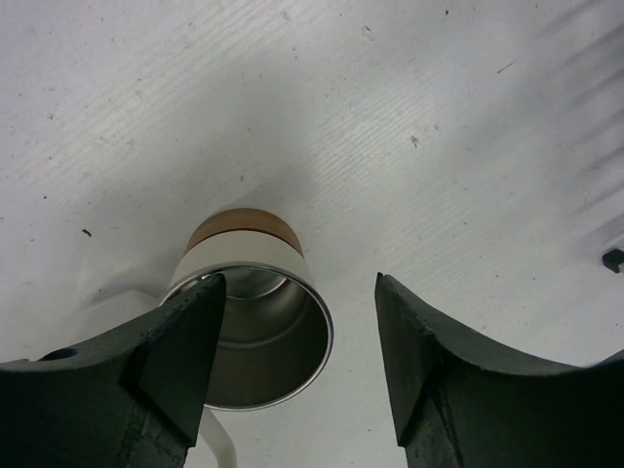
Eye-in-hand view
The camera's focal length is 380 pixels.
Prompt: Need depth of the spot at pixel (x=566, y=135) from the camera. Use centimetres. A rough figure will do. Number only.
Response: 23

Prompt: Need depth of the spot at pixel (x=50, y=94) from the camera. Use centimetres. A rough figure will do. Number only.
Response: 18

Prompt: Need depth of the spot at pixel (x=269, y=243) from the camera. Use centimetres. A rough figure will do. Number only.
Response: 18

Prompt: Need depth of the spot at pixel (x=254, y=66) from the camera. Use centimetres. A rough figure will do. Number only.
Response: 19

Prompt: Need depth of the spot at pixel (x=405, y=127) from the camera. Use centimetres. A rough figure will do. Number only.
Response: 22

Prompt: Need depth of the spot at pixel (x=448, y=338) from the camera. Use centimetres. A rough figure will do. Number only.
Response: 8

